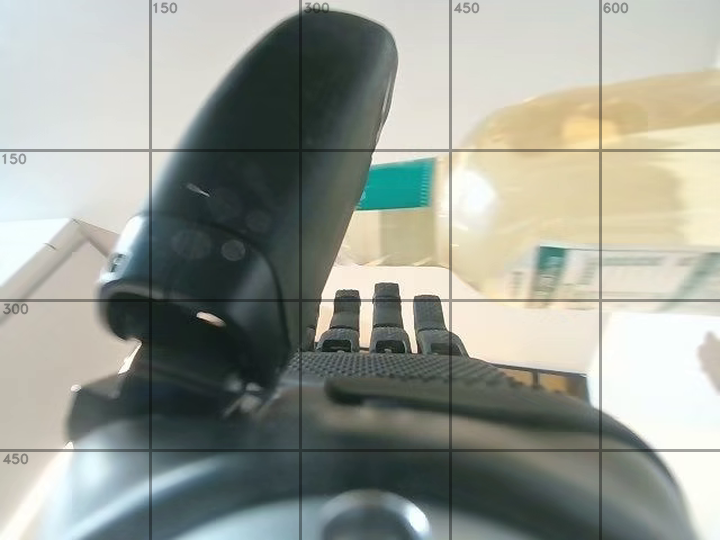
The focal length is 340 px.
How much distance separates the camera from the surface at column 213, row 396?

51 millimeters

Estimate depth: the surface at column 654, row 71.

205 millimeters

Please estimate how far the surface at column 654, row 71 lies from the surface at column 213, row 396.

299 millimeters

